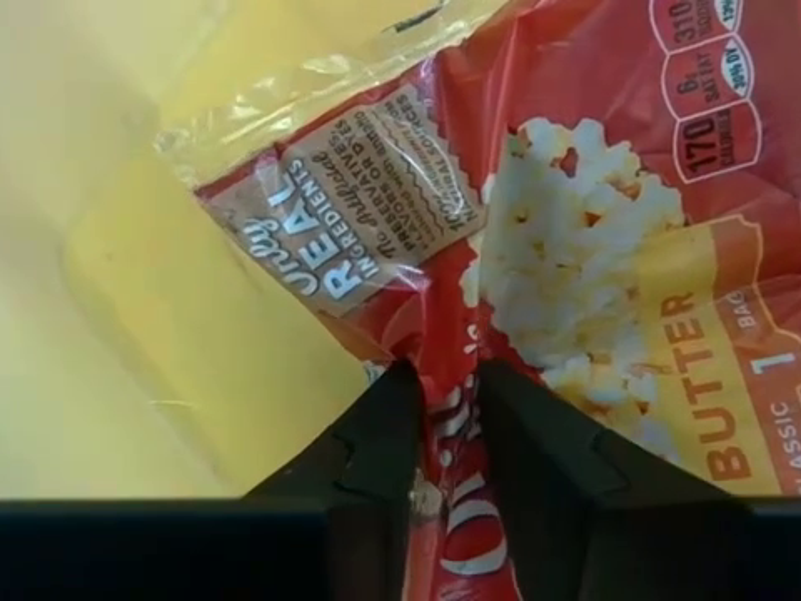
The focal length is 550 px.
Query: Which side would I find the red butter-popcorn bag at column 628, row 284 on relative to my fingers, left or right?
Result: right
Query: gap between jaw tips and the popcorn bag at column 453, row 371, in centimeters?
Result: roughly 1.9cm
